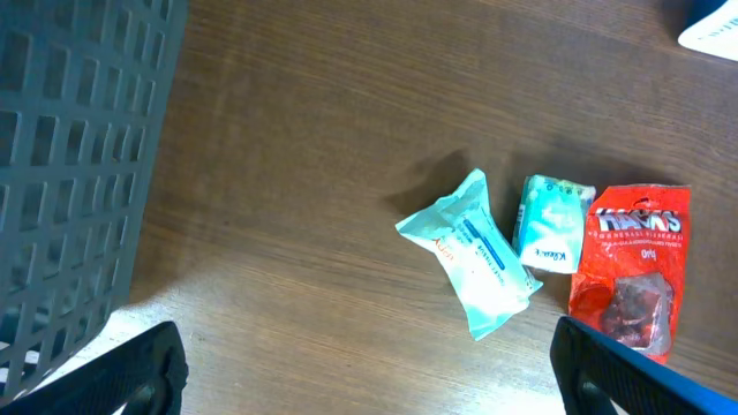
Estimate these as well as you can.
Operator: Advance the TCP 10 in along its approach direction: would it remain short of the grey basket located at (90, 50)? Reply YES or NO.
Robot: NO
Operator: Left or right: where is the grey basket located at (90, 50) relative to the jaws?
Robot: For the grey basket located at (90, 50), it's left.
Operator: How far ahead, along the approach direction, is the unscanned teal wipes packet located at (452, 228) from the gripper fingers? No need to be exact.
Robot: Estimated 19 cm.
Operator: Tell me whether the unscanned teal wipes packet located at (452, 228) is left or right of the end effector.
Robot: It's right for the unscanned teal wipes packet located at (452, 228).
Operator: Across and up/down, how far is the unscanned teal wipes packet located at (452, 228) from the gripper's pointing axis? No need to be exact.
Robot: The alignment correction needed for the unscanned teal wipes packet located at (452, 228) in the end effector's frame is 7 cm right and 8 cm down.
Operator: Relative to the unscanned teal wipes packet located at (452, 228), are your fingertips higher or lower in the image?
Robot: In the image, the fingertips appear lower than the unscanned teal wipes packet located at (452, 228).
